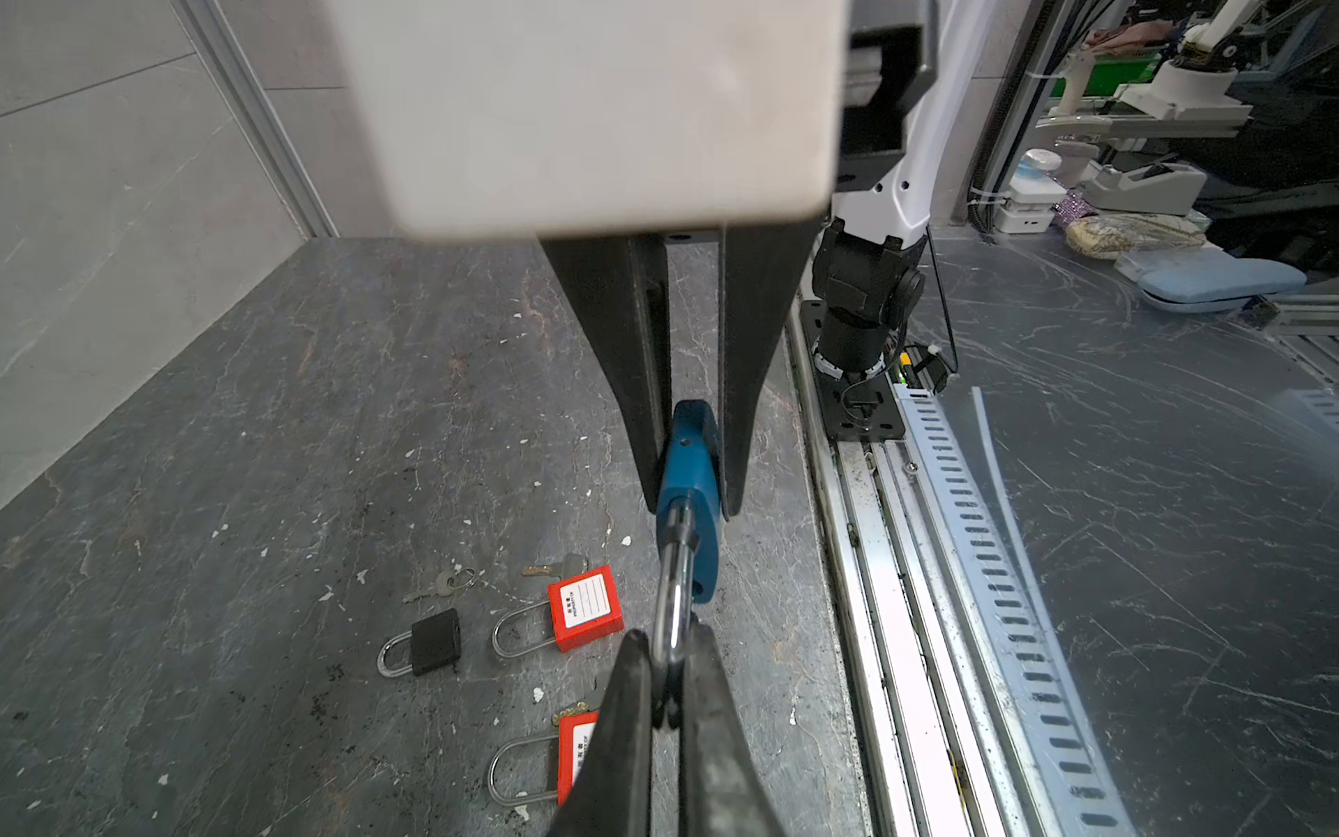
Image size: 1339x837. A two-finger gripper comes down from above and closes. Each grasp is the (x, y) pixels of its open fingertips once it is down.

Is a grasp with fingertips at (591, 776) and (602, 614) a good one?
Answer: No

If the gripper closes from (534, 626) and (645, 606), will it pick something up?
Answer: Yes

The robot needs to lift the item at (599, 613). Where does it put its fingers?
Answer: [[542, 628], [632, 594]]

